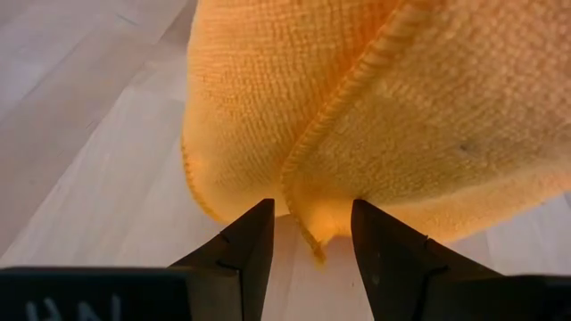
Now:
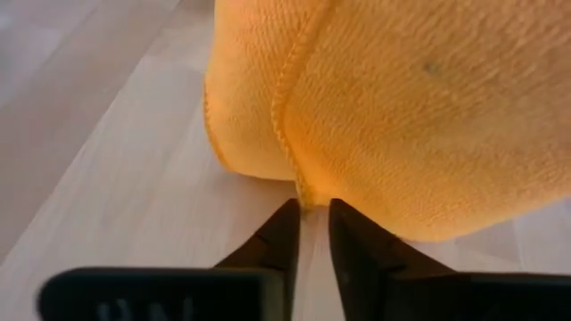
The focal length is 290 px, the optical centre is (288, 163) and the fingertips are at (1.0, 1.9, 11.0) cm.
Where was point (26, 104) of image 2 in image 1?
[3, 138]
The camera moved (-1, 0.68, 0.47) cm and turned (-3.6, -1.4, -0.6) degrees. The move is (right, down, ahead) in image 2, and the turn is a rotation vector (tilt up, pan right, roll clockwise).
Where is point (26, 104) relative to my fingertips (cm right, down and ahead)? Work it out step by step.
In image 1: (3, 138)
Lens distortion: small
Corrected for the turn = (3, 138) rotated by (3.6, 1.4, 0.6) degrees = (15, 117)
Parallax in y = 117 - 104 = 13 px
Pixels from centre = 117 - 163 = -46 px
Depth = (focal length * move down - pixels from centre * move ahead) / parallax = (290 * 0.68 - (-46) * 0.47) / 13 = (197.2 - (-21.62)) / 13 = 218.82 / 13 = 16.8 cm
Right of the camera: about -15.4 cm
Down from the camera: about -3.4 cm
From the fingertips = (right, down, depth) - fingertips = (-15.4, -3.4, 16.8) - (1.0, 1.9, 11.0) = (-16.4, -5.3, 5.8) cm
Between the fingers? no
